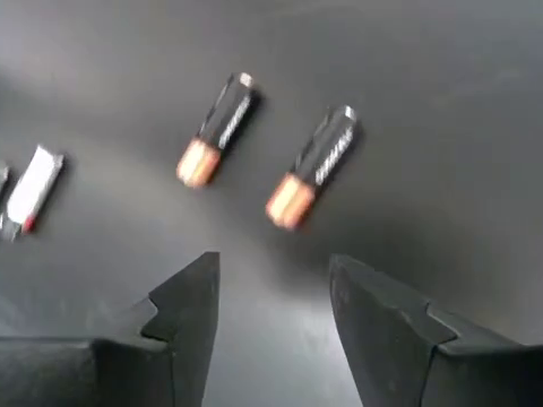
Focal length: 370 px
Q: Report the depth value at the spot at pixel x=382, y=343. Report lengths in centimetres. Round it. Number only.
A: 7
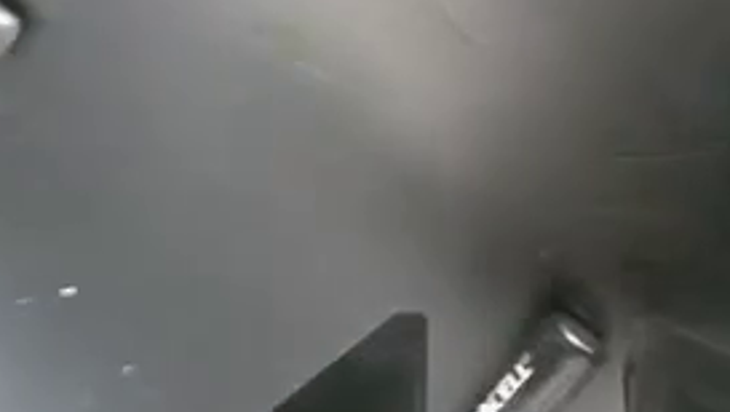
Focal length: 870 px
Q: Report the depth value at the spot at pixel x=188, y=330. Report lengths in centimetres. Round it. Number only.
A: 15
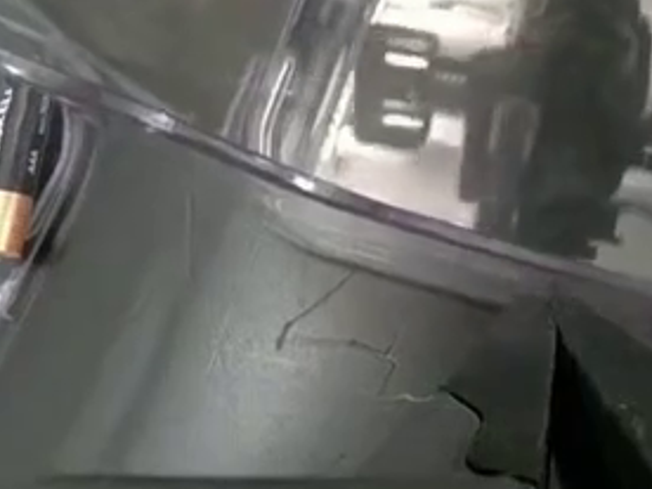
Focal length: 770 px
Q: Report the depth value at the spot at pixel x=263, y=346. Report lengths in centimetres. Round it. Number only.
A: 18
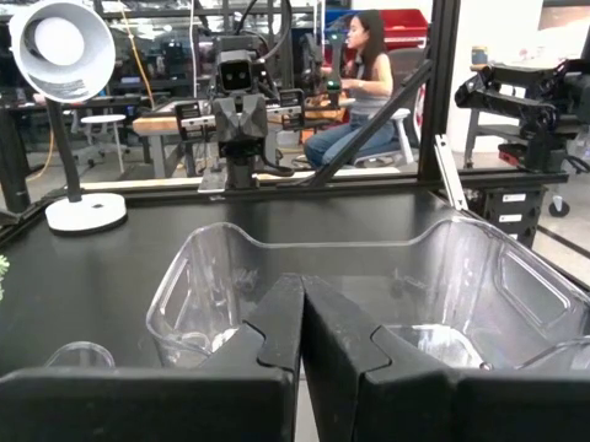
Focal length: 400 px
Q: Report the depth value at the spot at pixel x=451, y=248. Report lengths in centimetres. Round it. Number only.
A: 35
